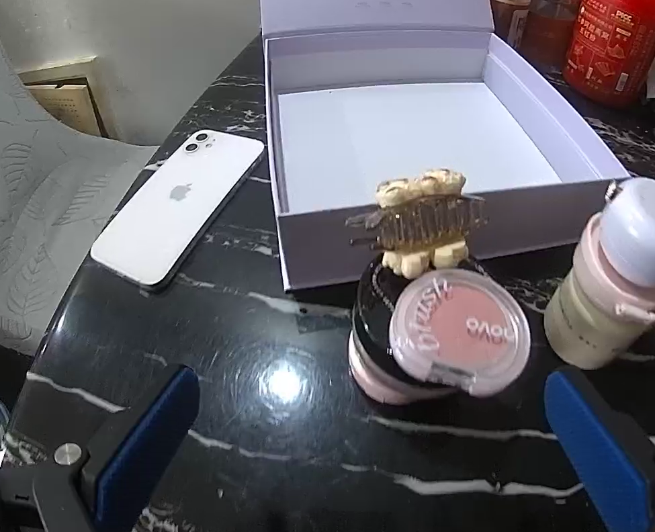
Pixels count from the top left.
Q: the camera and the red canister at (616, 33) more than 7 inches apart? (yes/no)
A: Yes.
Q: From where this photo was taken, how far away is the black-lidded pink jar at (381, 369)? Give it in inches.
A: It's about 6.6 inches away.
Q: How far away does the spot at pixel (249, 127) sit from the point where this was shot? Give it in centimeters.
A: 33.5 centimeters or so.
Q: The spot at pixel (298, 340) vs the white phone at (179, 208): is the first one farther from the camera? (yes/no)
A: No.
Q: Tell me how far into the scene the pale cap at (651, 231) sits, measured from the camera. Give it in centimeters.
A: 12.7 centimeters or so.
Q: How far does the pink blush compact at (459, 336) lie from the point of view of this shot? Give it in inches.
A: It's roughly 5.9 inches from the lens.
